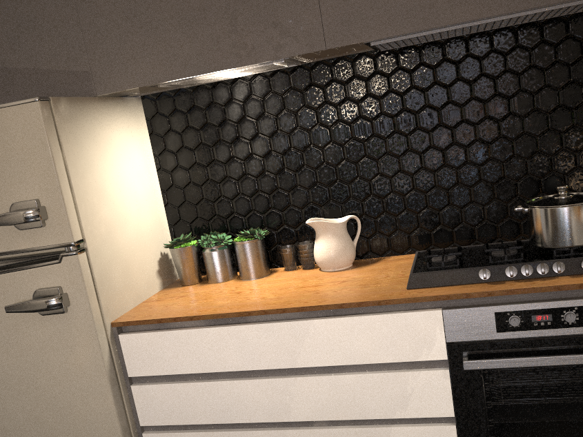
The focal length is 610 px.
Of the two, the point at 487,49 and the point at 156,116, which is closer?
the point at 487,49

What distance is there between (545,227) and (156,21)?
153 centimetres

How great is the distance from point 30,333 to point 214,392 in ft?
2.32

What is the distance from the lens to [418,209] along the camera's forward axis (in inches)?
97.5

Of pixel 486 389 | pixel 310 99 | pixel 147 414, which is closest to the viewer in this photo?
pixel 486 389

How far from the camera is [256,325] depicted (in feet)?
6.90

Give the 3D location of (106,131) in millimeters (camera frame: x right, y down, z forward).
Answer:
(-716, -337, 2404)

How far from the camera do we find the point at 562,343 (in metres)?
1.85

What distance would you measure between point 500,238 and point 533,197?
0.65ft

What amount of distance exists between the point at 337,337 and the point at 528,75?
1201mm

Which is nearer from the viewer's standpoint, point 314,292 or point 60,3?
point 314,292

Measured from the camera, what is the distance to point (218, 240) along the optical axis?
2.61 metres

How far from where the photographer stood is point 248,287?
7.95ft

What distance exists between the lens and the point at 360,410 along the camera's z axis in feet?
6.76

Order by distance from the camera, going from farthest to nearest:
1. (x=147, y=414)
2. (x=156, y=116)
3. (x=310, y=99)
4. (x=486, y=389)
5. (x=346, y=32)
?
(x=156, y=116)
(x=310, y=99)
(x=147, y=414)
(x=346, y=32)
(x=486, y=389)

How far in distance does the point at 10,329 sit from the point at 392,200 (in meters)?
1.54

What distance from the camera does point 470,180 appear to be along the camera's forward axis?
2.40m

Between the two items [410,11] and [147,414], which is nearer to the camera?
[410,11]

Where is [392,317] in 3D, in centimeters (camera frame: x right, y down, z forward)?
(33, 32, 197)

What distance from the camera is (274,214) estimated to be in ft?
8.66

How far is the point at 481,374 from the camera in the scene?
6.33ft

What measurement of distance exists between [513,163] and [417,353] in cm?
88

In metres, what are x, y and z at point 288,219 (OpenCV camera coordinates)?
(-0.01, 0.01, 2.63)
